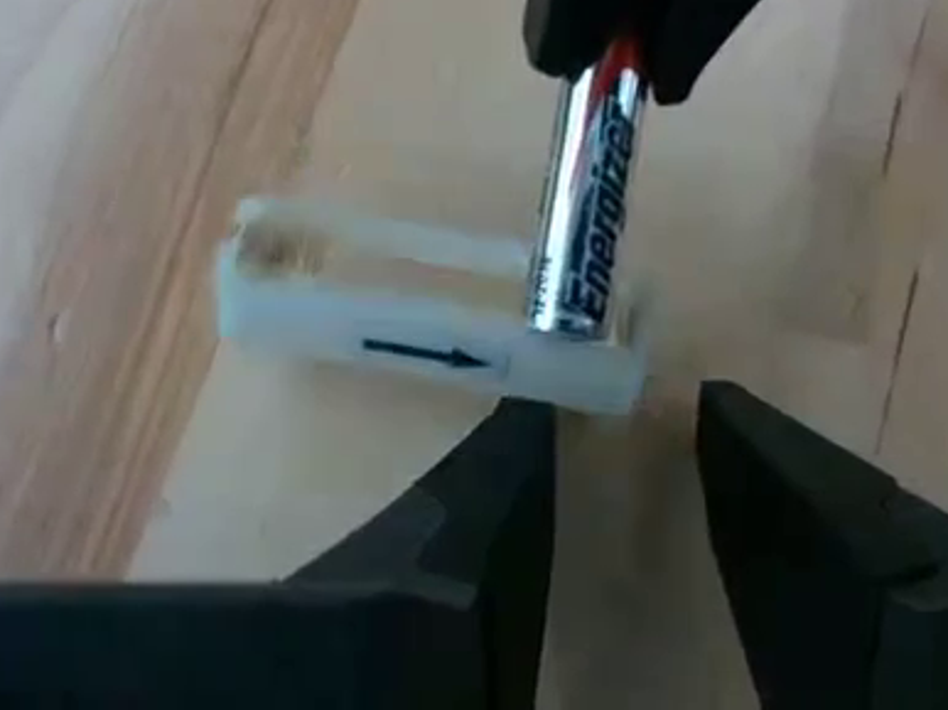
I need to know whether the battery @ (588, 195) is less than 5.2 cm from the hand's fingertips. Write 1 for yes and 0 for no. 1
